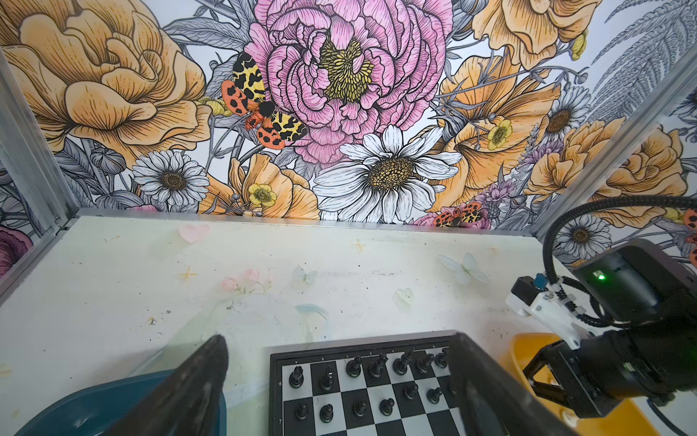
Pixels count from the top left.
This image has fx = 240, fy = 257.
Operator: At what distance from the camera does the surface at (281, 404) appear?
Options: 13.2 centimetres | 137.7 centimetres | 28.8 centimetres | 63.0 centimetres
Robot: 28.8 centimetres
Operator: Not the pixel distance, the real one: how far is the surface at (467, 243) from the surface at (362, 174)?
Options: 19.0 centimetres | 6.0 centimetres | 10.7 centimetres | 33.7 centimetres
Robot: 33.7 centimetres
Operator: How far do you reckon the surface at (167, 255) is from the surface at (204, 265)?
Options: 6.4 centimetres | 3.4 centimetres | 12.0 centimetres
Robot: 6.4 centimetres
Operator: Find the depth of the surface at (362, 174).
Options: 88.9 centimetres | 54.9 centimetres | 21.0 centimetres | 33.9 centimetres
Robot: 54.9 centimetres
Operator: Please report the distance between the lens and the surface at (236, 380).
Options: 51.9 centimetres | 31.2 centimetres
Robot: 31.2 centimetres
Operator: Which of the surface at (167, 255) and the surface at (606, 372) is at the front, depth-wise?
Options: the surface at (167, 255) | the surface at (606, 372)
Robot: the surface at (606, 372)
